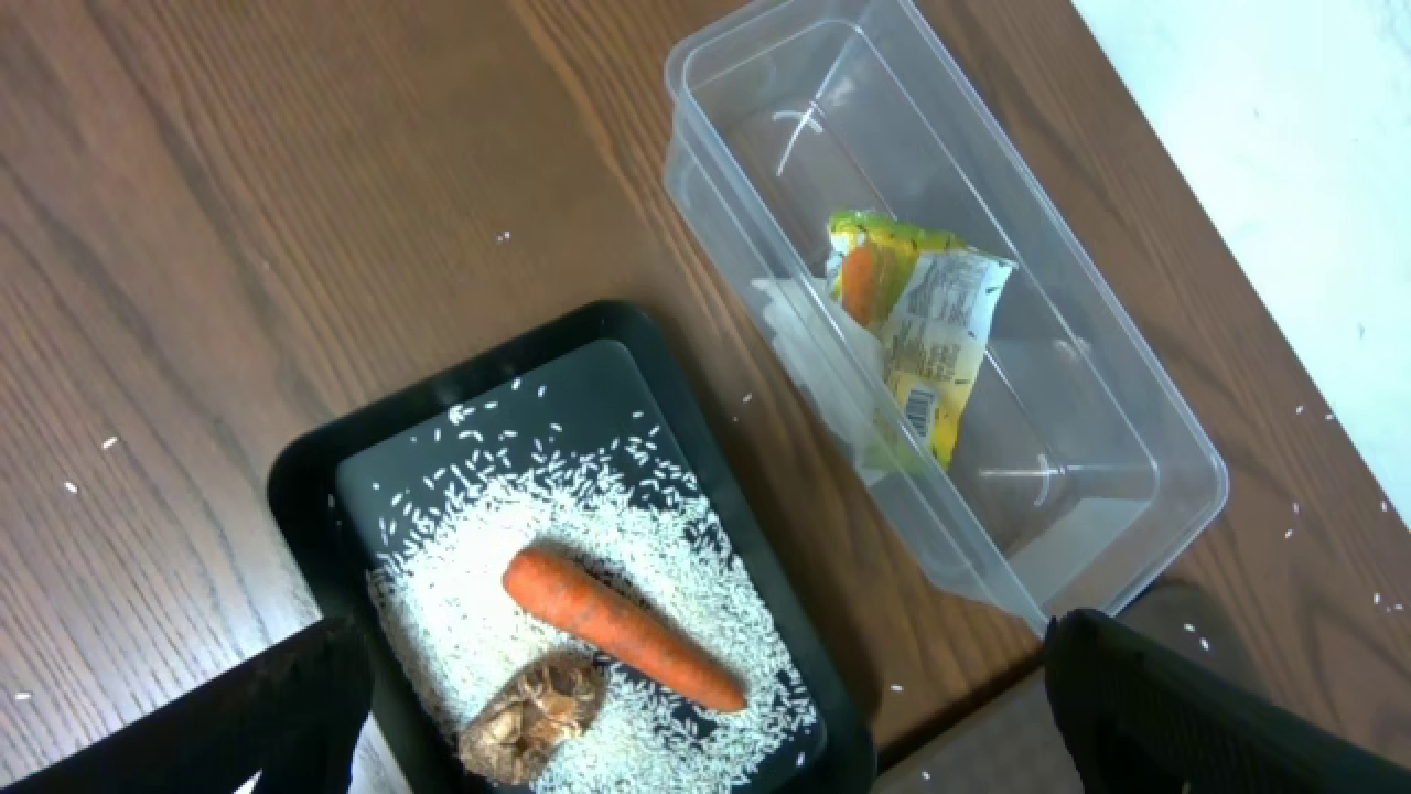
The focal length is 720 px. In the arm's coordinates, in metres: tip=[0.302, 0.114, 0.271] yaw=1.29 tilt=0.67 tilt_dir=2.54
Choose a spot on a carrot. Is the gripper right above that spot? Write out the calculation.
Carrot: at (552, 587)
Where the gripper would land: (572, 555)
Offset right in the image ≈ -0.010 m
Offset up in the image ≈ -0.013 m
Image right, in the arm's axes = (cos(yaw), sin(yaw)) = (cos(1.29), sin(1.29)) = (0.277, 0.961)
Image up, in the arm's axes = (-sin(yaw), cos(yaw)) = (-0.961, 0.277)
Move = offset right × image right + offset up × image up = -0.010 × (0.277, 0.961) + (-0.013) × (-0.961, 0.277) = (0.010, -0.013) m
Goal = tip + move = (0.302, 0.114) + (0.010, -0.013) = (0.312, 0.101) m
Distance to move = √(0.010² + (-0.013)²) = 0.016 m
Lined up (within 0.02 m)? 0.016 < 0.02, so yes
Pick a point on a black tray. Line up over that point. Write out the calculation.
Black tray: at (331, 550)
Where the gripper would land: (572, 555)
Offset right in the image ≈ -0.112 m
Offset up in the image ≈ 0.001 m
Image right, in the arm's axes = (cos(yaw), sin(yaw)) = (cos(1.29), sin(1.29)) = (0.277, 0.961)
Image up, in the arm's axes = (-sin(yaw), cos(yaw)) = (-0.961, 0.277)
Move = offset right × image right + offset up × image up = -0.112 × (0.277, 0.961) + 0.001 × (-0.961, 0.277) = (-0.032, -0.107) m
Goal = tip + move = (0.302, 0.114) + (-0.032, -0.107) = (0.270, 0.007) m
Distance to move = √((-0.032)² + (-0.107)²) = 0.112 m
Lined up before the move (within 0.02 m)? 0.112 ≥ 0.02, so no
